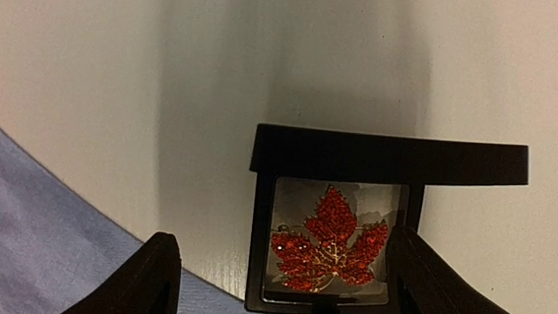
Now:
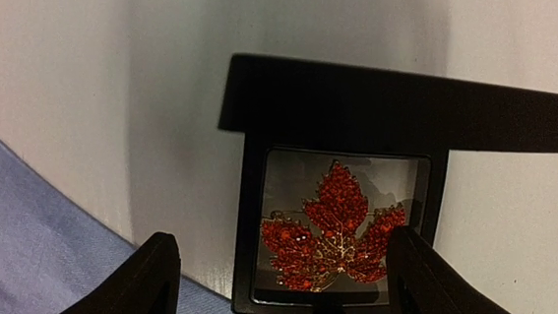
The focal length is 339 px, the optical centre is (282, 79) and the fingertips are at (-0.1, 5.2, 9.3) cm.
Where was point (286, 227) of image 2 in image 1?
[291, 238]
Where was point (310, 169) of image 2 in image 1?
[310, 192]
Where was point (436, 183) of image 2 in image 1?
[415, 204]
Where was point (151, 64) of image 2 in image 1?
[177, 105]
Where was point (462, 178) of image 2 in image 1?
[437, 200]
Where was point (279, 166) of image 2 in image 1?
[284, 190]
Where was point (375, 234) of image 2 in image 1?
[362, 245]
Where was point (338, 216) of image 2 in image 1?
[332, 229]
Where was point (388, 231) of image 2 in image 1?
[373, 242]
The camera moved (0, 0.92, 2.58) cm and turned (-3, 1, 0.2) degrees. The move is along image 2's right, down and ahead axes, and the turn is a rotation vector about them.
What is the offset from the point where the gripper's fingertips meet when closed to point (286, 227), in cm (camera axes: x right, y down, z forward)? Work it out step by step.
Match in image 1: (291, 238)
Lens distortion: too large to triangulate
Depth ~ 10.1 cm
Right of the camera ~ 0.1 cm
Down from the camera ~ 4.7 cm
From the fingertips = (right, down, depth) - fingertips = (0.1, 4.7, 10.1) - (-0.1, 5.2, 9.3) = (0.2, -0.5, 0.8) cm
Between the fingers? maybe
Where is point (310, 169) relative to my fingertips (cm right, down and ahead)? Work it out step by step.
Match in image 1: (310, 192)
Lens distortion: small
Without the rotation = (310, 192) rotated by (3, -1, -0.2) degrees = (304, 172)
Disparity in x = 304 - 310 = -6 px, too small to triangulate
Depth ~ 10.7 cm
Right of the camera = (x - centre x) * depth / focal length = (310 - 282) * 10.7 / 339 = 0.9 cm
Down from the camera = (y - centre y) * depth / focal length = (169 - 79) * 10.7 / 339 = 2.8 cm
From the fingertips = (right, down, depth) - fingertips = (0.9, 2.8, 10.7) - (-0.1, 5.2, 9.3) = (1.0, -2.4, 1.4) cm
Between the fingers? no
